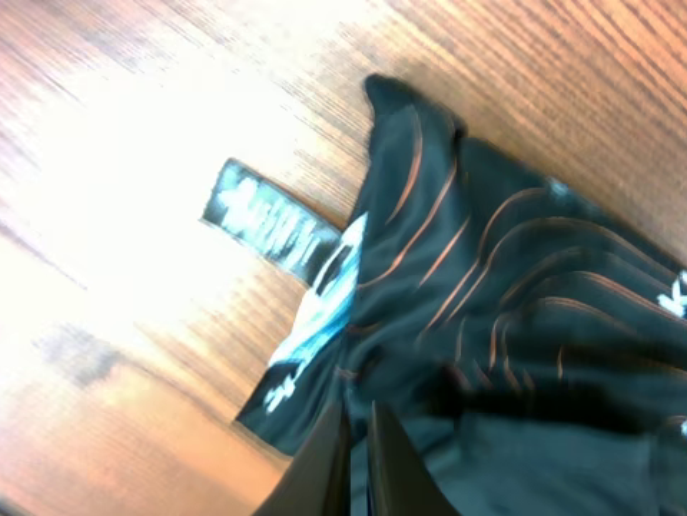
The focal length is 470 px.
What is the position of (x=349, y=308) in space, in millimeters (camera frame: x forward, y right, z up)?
(182, 3, -20)

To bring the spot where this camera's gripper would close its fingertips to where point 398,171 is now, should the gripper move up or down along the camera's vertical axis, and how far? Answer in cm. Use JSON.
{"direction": "up", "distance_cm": 6.4}

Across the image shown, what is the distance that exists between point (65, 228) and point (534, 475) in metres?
0.230

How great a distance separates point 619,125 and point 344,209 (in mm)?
97

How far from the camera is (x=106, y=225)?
20.5cm

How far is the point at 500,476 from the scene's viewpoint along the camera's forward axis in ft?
0.634

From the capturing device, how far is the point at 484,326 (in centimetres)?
17.7

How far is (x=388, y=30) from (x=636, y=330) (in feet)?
0.457

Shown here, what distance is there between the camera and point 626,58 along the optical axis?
13.7cm

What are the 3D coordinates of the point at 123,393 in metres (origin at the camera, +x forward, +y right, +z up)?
(0.247, -0.115, -0.071)

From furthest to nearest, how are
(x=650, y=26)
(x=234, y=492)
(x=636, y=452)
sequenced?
(x=234, y=492)
(x=636, y=452)
(x=650, y=26)

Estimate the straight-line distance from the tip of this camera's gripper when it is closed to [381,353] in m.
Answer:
0.092

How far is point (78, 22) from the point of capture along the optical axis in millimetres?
172

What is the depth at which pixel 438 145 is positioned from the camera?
15.5 cm

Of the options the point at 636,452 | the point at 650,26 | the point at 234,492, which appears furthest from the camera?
the point at 234,492

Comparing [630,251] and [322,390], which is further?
[322,390]

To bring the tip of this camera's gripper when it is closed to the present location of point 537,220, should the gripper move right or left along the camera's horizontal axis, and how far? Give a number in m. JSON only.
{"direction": "right", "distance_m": 0.065}

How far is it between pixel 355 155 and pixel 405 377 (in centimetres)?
9.1

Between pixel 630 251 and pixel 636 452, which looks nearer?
pixel 630 251

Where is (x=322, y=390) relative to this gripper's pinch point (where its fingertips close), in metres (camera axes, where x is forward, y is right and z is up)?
(0.104, -0.012, -0.023)

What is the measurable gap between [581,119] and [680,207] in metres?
0.046

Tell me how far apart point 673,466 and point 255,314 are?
18.4cm

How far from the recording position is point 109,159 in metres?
0.192

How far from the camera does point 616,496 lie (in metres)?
0.188

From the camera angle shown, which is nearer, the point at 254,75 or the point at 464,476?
the point at 254,75

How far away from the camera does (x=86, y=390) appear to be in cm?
25.2

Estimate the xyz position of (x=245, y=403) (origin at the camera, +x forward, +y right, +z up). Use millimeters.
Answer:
(228, -48, -71)
